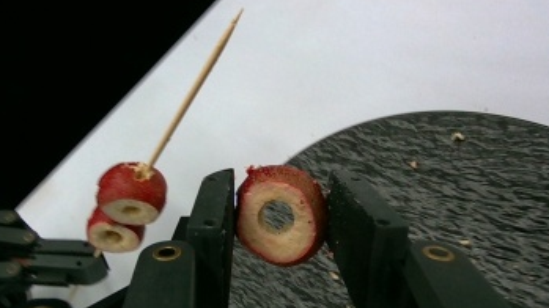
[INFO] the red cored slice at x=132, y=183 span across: 3 centimetres
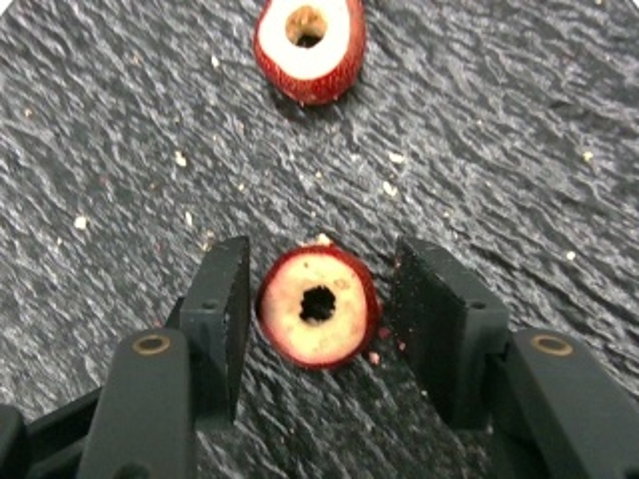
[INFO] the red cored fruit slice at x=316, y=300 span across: 3 centimetres
